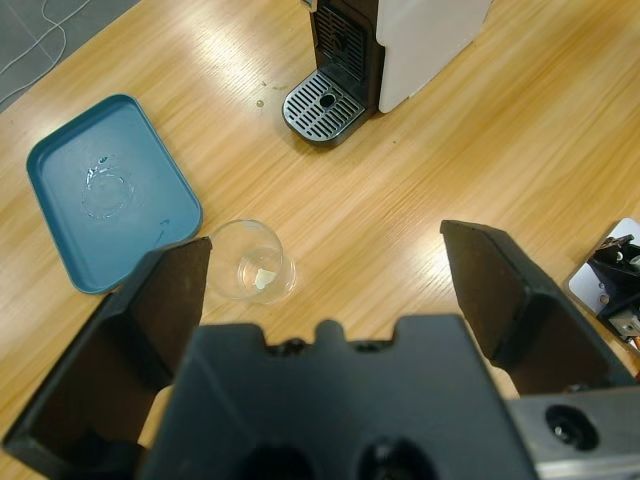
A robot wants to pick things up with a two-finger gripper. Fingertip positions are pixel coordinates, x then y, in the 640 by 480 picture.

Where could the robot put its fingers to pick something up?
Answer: [[267, 276], [290, 295]]

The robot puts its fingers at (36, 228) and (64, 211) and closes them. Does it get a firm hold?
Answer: Yes

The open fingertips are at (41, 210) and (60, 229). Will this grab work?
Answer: No

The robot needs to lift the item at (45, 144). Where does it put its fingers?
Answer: [[42, 234], [62, 221]]

